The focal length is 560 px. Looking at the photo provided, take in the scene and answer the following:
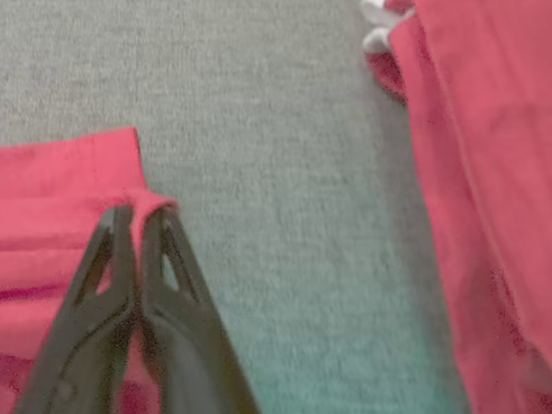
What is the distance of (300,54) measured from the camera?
0.603 feet

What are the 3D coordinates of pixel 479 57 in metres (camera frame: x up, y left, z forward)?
(0.031, -0.041, 0.128)

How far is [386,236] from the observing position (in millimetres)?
154

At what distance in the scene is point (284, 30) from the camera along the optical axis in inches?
7.45

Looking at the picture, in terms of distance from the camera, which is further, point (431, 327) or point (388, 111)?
point (388, 111)

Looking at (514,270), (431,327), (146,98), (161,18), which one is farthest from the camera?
(161,18)

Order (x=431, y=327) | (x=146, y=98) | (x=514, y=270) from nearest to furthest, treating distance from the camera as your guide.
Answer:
(x=514, y=270) < (x=431, y=327) < (x=146, y=98)

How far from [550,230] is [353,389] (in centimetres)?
5.3

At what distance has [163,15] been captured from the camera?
188 millimetres

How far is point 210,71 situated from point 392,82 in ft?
0.177

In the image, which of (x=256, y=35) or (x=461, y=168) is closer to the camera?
(x=461, y=168)

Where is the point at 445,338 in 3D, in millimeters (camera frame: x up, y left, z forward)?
(-30, -38, 143)

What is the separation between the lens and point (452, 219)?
0.405 feet

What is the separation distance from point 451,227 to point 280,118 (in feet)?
0.209

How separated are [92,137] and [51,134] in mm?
23

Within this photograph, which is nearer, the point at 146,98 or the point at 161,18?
the point at 146,98

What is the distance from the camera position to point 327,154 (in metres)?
0.165

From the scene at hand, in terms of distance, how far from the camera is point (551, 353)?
0.098 meters

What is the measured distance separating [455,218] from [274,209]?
0.047 metres

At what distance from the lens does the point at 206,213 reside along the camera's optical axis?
15.0 centimetres

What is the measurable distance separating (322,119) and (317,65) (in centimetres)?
2.2

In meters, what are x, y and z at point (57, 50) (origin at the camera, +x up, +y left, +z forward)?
(0.053, 0.072, 0.174)

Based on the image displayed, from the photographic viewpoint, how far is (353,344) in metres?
0.139
